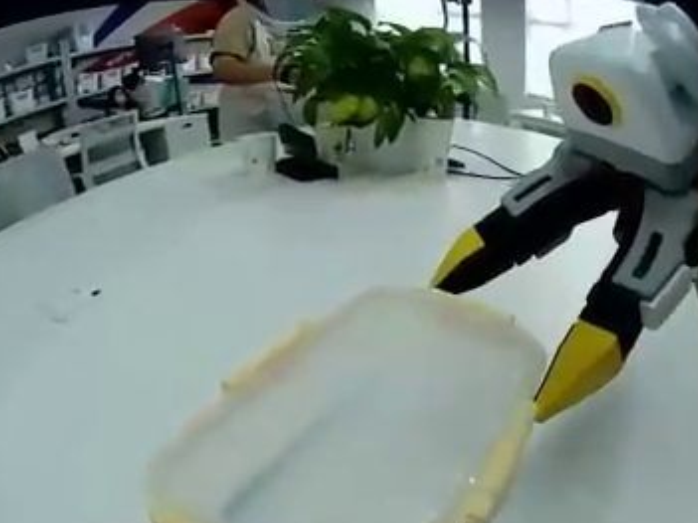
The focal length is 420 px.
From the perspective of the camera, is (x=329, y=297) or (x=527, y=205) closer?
(x=527, y=205)

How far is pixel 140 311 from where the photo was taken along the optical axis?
354 millimetres

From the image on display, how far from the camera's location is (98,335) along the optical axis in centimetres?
32.0

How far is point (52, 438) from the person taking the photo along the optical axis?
0.211 meters

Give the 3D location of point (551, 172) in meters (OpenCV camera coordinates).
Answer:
(0.114, -0.056, 0.217)

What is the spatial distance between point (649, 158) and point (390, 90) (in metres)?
0.607

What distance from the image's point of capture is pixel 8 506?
6.20 inches

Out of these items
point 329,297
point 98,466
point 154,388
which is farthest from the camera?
point 329,297

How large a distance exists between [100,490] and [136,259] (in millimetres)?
334

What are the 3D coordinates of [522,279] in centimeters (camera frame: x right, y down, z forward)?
(17.8, 1.2, 41.0)

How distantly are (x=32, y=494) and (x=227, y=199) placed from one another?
21.47 inches

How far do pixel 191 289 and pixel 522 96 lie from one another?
586.6 cm

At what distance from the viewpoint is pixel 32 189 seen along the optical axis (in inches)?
31.26

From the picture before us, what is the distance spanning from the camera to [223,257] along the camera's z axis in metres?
0.451

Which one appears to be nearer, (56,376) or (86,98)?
(56,376)

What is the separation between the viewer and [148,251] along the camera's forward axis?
485 mm

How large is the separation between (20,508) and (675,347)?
0.539m

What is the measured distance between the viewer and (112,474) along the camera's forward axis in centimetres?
19.1

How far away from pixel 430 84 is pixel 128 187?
65.4 cm

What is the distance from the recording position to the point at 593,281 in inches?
16.41

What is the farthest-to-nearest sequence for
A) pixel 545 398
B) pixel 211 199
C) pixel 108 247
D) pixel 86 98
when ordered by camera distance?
pixel 86 98 → pixel 211 199 → pixel 108 247 → pixel 545 398

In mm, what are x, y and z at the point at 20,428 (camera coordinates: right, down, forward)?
(-237, 105, 217)

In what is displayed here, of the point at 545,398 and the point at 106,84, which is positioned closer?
the point at 545,398
